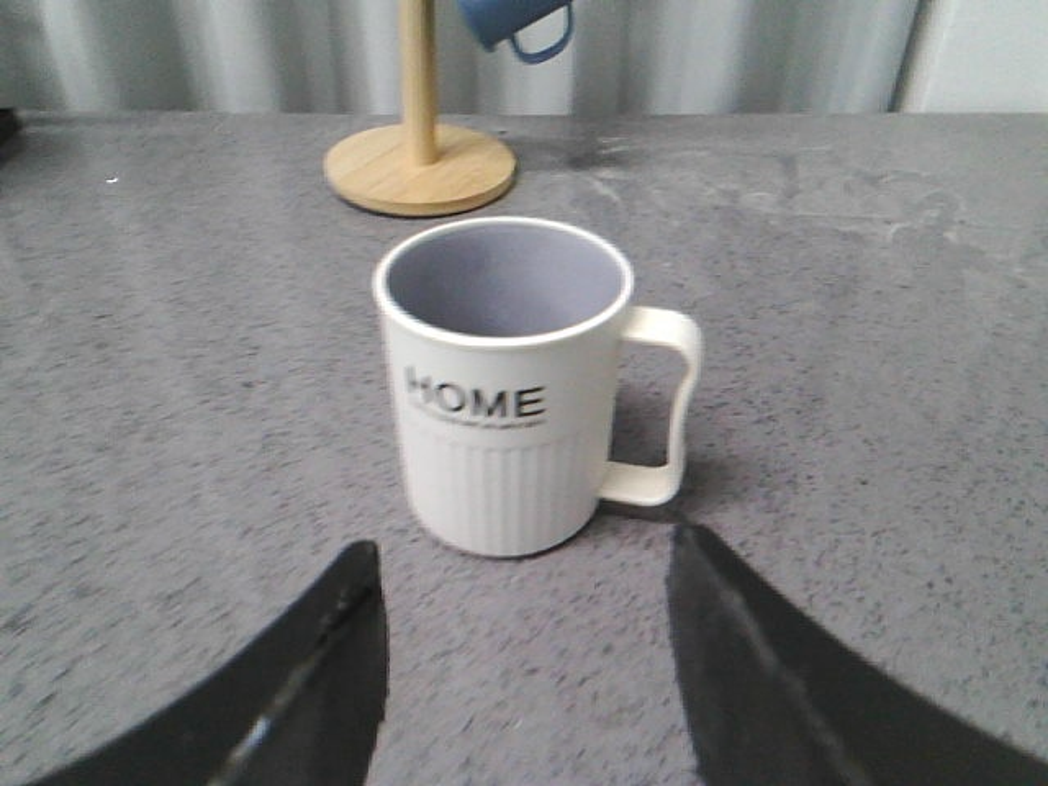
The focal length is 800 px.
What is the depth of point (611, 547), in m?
0.298
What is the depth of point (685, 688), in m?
0.106
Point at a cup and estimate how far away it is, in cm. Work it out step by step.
Pixel: (508, 315)
Endpoints: (521, 217), (572, 534)
Span in the image = sqrt((572 - 521)^2 + (534 - 217)^2) = 321 px
Real span ≈ 11.7 cm
Distance from the camera = focal length * real span / span in the image = 800 * 11.7 / 321 = 29.2 cm
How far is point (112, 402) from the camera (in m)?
0.363
